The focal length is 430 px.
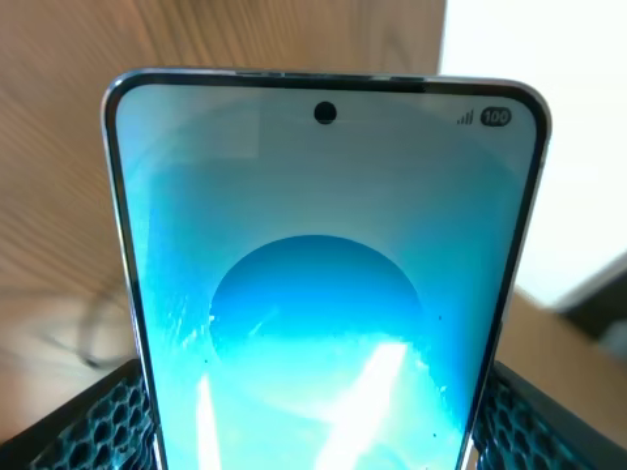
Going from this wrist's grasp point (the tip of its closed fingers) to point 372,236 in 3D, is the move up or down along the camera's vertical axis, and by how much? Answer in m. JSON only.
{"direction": "up", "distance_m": 0.034}

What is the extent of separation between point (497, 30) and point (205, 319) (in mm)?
561

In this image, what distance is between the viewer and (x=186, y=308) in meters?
0.080

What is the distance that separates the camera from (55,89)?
26.4cm

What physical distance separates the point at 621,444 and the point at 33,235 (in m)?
1.040

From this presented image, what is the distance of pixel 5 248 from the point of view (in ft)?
1.020

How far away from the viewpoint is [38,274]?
1.143ft

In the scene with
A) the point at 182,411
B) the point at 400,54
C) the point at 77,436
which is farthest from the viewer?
the point at 400,54

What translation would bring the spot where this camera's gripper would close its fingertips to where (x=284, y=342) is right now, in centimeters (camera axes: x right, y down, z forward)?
(-0.4, -1.3, -1.3)

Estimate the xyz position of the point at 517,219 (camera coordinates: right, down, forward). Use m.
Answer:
(0.035, -0.003, 0.072)

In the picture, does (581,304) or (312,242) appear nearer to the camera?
(312,242)

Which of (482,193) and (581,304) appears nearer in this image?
(482,193)

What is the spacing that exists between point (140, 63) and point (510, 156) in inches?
11.56

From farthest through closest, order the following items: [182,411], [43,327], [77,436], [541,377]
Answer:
[541,377] > [43,327] > [182,411] > [77,436]

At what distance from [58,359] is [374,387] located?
45.7 cm

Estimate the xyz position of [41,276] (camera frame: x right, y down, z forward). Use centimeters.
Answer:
(-22.9, 3.5, 35.1)

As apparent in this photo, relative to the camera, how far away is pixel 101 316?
44.3cm

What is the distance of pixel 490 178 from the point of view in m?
0.069

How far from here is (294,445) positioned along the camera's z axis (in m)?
0.093

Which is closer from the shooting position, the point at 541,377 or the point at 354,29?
the point at 354,29

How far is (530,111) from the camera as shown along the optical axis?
2.56 inches

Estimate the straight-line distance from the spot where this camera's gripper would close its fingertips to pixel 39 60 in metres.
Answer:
0.261

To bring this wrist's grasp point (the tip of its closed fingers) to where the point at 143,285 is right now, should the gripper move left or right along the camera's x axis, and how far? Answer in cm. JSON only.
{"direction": "left", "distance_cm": 3.0}

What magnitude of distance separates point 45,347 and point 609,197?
0.709m

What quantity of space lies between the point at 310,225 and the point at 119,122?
0.116 ft

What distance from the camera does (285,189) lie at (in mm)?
71

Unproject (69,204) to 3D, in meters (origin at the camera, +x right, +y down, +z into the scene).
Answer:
(-0.190, -0.024, 0.328)
